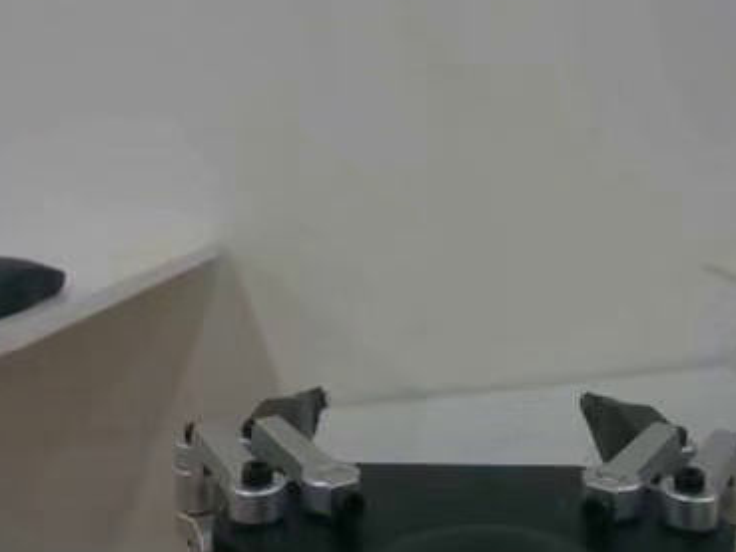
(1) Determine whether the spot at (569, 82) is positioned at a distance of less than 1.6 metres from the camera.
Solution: Yep.
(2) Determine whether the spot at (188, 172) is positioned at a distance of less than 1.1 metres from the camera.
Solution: Yep.
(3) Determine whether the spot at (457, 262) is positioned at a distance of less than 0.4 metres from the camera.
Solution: Nope.
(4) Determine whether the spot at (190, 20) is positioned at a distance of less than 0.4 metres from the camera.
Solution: Nope.
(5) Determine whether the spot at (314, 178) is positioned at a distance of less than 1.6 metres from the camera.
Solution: Yep.
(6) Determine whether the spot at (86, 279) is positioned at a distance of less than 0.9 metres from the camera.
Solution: Yep.
